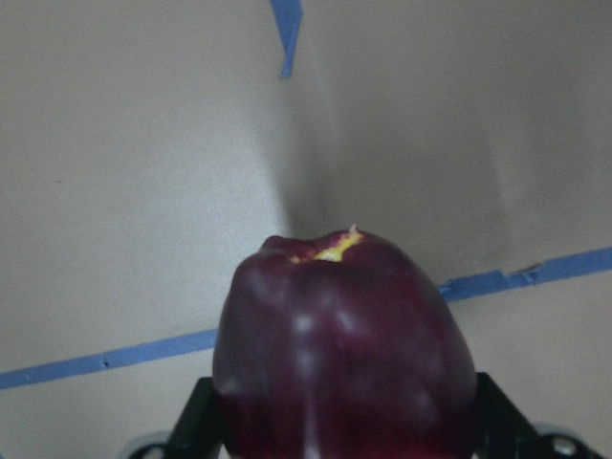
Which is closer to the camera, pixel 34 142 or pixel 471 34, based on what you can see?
pixel 471 34

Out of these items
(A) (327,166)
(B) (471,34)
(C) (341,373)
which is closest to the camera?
(C) (341,373)

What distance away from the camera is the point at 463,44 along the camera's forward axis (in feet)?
0.492

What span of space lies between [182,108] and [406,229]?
99 mm

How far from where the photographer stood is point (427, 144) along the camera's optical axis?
16.3 centimetres

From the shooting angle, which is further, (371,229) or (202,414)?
(371,229)

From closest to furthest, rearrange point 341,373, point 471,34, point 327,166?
1. point 341,373
2. point 471,34
3. point 327,166

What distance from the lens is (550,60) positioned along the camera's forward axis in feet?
0.486

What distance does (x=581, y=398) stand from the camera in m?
0.192

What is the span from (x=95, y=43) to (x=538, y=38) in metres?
0.158

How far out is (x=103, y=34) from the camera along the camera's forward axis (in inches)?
6.51

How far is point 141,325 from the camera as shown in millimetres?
211

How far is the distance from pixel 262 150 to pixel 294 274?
0.060 meters

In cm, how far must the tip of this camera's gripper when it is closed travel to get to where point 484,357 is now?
7.2

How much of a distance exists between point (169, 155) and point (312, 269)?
3.24 inches

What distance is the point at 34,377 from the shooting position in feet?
0.765

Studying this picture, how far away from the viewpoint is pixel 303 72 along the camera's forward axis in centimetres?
16.0

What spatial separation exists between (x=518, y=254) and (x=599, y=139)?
0.162 ft

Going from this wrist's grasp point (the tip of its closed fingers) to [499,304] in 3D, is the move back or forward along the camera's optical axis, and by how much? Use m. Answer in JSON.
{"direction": "forward", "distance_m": 0.022}

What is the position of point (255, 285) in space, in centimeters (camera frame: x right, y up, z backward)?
(-1.6, -1.7, -13.8)

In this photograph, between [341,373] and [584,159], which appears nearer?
[341,373]

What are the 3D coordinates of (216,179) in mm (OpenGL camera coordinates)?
(-37, 20, -180)

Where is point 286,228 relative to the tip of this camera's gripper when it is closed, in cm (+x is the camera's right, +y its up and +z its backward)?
(-2.1, 5.8, -2.3)

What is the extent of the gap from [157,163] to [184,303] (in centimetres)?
6.5

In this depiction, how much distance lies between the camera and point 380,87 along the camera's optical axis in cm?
15.9

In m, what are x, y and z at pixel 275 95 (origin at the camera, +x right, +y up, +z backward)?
(-0.012, 0.050, -0.165)

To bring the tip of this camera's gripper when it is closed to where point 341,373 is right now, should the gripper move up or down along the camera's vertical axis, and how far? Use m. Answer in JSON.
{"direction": "up", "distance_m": 0.018}
